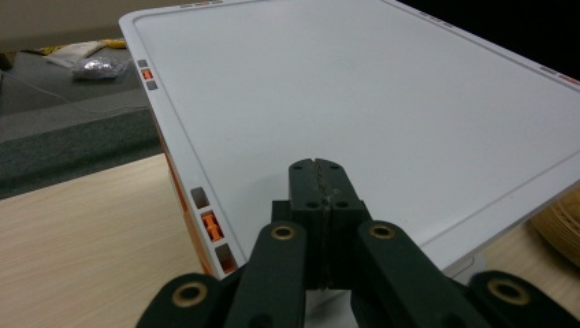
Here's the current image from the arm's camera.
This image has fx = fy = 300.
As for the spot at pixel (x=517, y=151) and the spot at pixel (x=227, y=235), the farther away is the spot at pixel (x=517, y=151).
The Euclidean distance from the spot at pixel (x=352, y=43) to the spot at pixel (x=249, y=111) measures 10.9 centimetres.
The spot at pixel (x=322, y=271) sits 7.8 centimetres from the camera.
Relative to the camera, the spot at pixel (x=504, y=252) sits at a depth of 30.2 centimetres.
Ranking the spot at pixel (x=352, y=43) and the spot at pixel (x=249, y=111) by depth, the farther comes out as the spot at pixel (x=352, y=43).
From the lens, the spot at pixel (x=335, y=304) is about 7.8 centimetres away.
